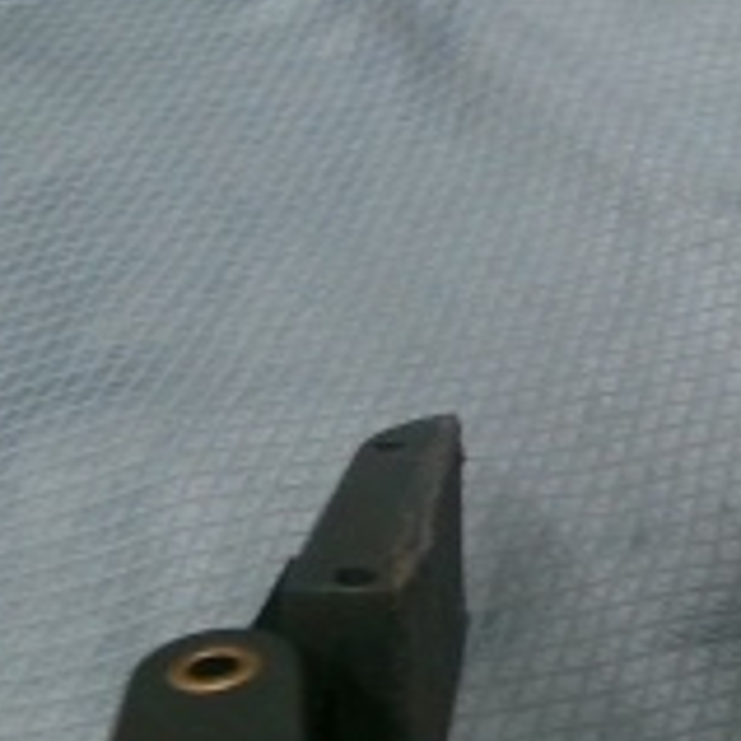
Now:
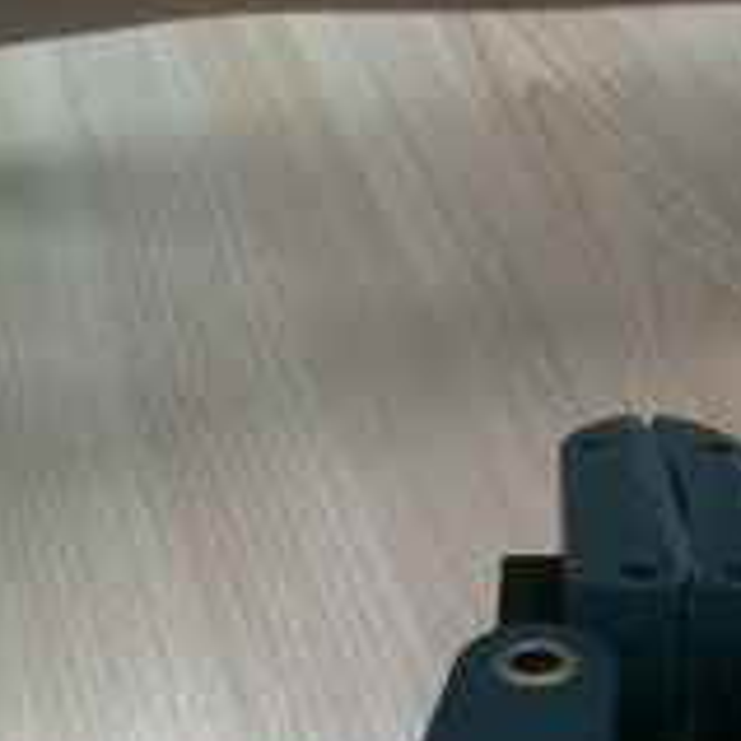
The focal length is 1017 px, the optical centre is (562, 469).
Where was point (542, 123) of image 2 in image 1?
out of view
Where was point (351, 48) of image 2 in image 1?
out of view
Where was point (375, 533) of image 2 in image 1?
out of view
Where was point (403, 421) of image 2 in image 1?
out of view
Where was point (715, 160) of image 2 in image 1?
out of view
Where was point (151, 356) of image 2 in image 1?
out of view
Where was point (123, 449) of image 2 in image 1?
out of view
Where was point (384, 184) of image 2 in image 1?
out of view
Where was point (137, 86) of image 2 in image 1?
out of view
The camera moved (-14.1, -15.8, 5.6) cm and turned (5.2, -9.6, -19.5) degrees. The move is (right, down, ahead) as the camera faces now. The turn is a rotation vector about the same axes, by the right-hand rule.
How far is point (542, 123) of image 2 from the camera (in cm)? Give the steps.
Same point in image 1: out of view, so can't triangulate
Estimated depth ~ 22.6 cm
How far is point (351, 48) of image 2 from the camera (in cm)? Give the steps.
Same point in image 1: out of view, so can't triangulate
Estimated depth ~ 23.9 cm
